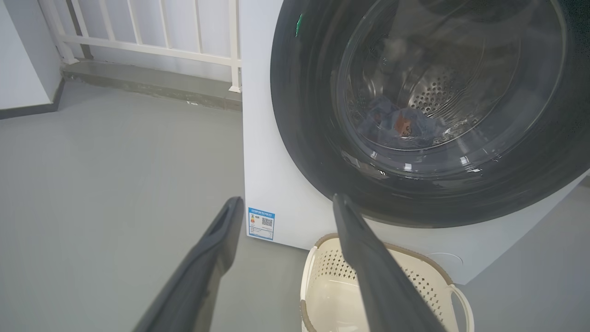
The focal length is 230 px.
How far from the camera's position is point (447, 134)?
0.425m

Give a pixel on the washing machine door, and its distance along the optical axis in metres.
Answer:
(299, 115), 0.345 metres

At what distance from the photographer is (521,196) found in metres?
0.328

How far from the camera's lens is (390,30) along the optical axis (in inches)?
12.47

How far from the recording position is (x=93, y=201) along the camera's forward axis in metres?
0.663

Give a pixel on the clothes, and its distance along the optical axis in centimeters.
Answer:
(401, 127), 46.1 centimeters

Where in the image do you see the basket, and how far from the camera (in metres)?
(327, 272), 0.546 metres

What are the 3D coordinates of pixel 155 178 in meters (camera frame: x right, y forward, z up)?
(-0.474, 0.768, -0.057)

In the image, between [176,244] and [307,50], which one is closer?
[307,50]

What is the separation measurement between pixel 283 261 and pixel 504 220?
1.564ft

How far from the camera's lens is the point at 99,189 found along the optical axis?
702mm

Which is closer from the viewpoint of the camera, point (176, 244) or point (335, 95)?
point (335, 95)

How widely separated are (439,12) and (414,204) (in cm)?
28.9

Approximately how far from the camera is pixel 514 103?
329 millimetres

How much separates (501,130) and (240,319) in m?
0.587

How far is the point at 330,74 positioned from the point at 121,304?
0.607 m

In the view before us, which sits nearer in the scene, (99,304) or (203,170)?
(99,304)

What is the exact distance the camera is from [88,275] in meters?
0.496

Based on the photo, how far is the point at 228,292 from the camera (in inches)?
19.82

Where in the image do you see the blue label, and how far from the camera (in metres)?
[261, 223], 0.566 metres

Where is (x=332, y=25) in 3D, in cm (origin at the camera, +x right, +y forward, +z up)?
(4.7, 28.0, 17.0)
